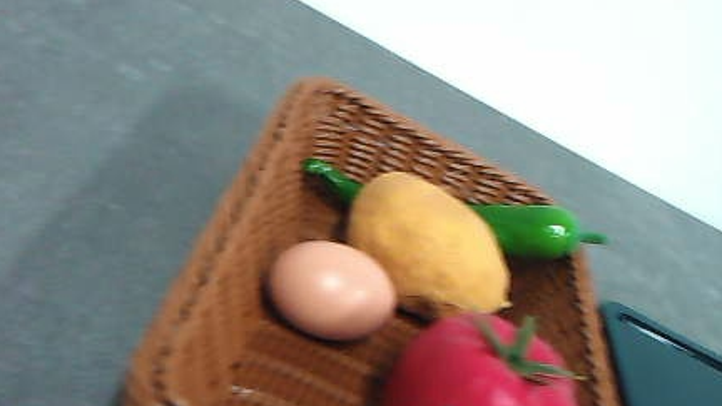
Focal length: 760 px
Report the point-to-point distance between the green pepper at (528, 229) and the pale egg at (333, 291). Use inches. -> Close to 5.7 inches.
Would a 1 inch slot accommodate the pale egg at (333, 291) widthwise? Return a boolean. -> false
Ranking the green pepper at (528, 229) and the pale egg at (333, 291) by distance from the camera, which comes out farther? -> The green pepper sits farther back.
Depth reading at the yellow-orange round fruit at (428, 243) in inches? -> Roughly 14.5 inches from the viewpoint.
